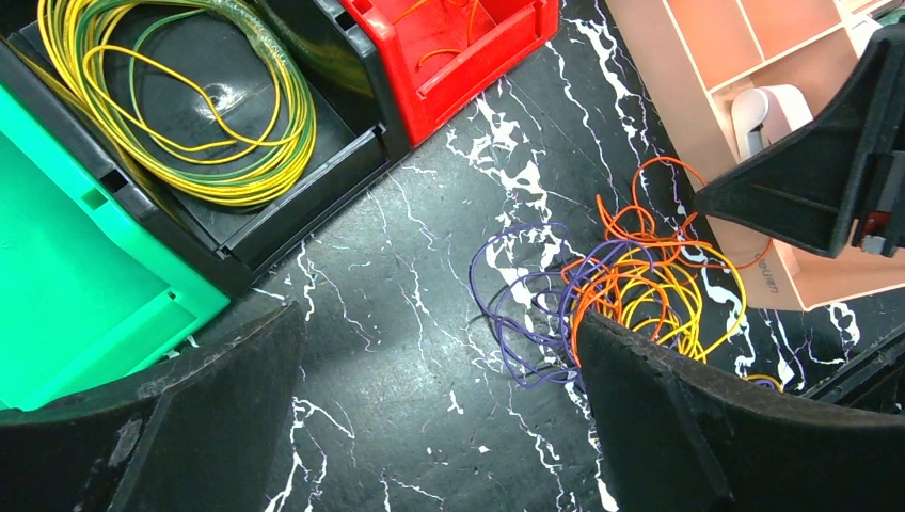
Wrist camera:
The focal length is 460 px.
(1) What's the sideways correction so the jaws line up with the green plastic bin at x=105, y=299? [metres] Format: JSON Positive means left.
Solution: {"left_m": 0.17}
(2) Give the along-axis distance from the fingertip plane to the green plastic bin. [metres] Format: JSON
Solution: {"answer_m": 0.05}
